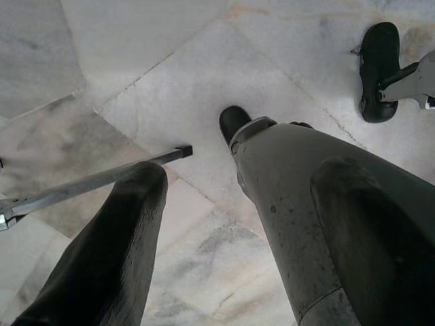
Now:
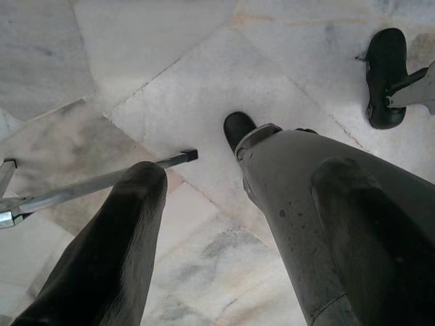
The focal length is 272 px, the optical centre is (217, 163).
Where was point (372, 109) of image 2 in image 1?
[365, 102]
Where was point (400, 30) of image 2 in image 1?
[393, 24]
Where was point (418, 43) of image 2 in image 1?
[409, 38]
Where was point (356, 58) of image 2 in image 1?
[351, 51]
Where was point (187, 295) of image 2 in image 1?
[183, 291]
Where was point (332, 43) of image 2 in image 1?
[326, 37]
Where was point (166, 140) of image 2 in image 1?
[160, 136]
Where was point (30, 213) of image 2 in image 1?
[23, 215]
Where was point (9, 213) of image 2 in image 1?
[2, 216]
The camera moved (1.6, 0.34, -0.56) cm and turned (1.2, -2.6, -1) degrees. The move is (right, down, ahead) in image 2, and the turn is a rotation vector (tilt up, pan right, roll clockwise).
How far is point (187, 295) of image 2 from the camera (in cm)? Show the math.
Same point in image 1: (183, 291)
Lens distortion: small
Corrected for the turn = (183, 291) rotated by (-1.2, 2.6, 1) degrees = (193, 297)
Parallax in x = 193 - 187 = 6 px, too small to triangulate
Depth by eye ≈ 69.5 cm
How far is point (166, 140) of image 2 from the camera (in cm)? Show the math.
Same point in image 1: (160, 136)
Lens distortion: small
Corrected for the turn = (160, 136) rotated by (-1.2, 2.6, 1) degrees = (173, 141)
Parallax in x = 173 - 166 = 7 px, too small to triangulate
Depth by eye ≈ 58.5 cm
